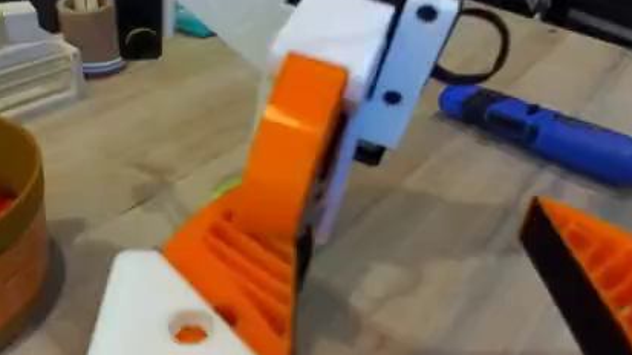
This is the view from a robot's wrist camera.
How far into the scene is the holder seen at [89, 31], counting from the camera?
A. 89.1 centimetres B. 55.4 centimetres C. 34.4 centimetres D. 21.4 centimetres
B.
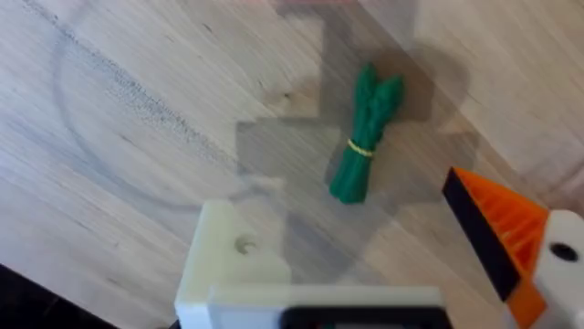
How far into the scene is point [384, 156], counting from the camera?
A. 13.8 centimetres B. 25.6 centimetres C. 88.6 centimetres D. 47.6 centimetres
B.
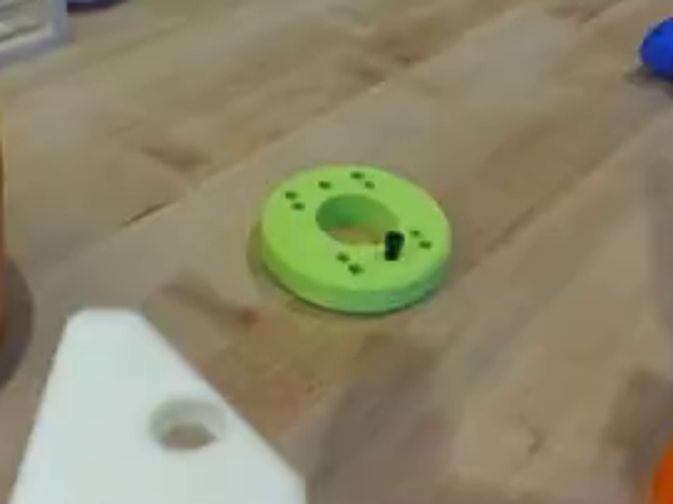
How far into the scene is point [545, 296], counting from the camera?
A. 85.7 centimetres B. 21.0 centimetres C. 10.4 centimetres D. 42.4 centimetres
D.
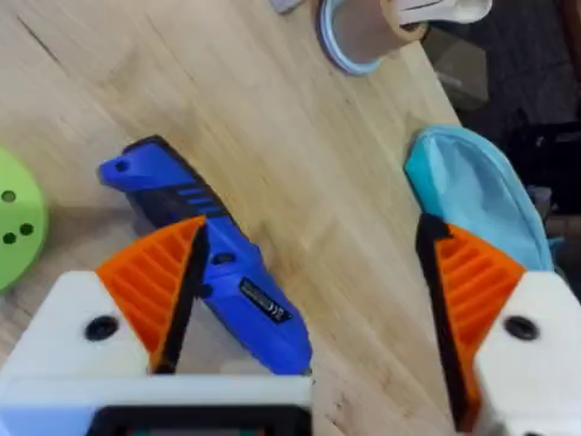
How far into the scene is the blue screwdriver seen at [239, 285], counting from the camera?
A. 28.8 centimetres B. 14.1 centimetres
A.
